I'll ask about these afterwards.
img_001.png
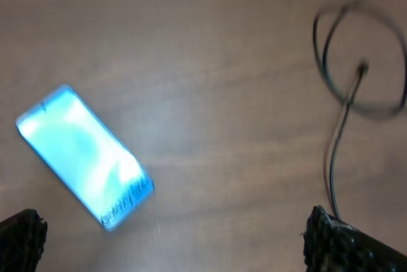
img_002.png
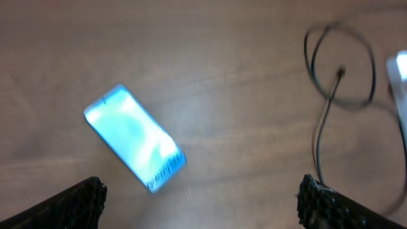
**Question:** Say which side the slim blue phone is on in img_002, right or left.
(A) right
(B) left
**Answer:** B

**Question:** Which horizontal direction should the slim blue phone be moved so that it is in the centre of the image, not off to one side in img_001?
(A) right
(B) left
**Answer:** A

